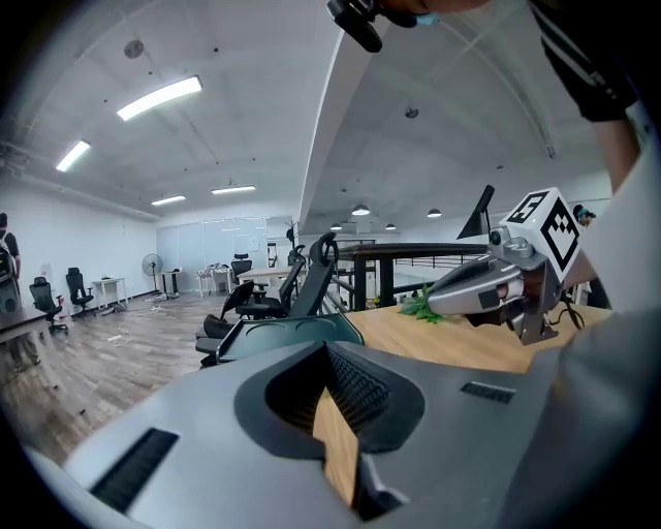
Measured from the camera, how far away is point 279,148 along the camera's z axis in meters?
3.364

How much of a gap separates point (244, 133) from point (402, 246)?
4.131 meters

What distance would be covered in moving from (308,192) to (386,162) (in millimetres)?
2987

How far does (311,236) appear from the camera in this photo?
7.152m

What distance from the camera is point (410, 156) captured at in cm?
365.7

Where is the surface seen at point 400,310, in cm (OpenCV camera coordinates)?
(26.9, 17.2, 54.4)

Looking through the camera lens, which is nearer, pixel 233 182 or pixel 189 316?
pixel 189 316

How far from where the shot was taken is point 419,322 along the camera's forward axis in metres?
0.437

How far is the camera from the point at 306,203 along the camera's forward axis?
3.471 m

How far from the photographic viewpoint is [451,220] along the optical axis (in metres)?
5.807

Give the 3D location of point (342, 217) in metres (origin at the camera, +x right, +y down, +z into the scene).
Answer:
(0.622, -2.205, 6.959)

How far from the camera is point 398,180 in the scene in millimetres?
4968

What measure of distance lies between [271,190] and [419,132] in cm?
463.5

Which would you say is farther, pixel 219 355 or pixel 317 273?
pixel 317 273

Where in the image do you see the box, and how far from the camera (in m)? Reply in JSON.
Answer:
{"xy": [290, 333], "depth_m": 0.299}

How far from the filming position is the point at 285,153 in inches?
142.23

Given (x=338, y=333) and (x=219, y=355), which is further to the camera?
(x=338, y=333)

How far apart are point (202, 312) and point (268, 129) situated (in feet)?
13.860
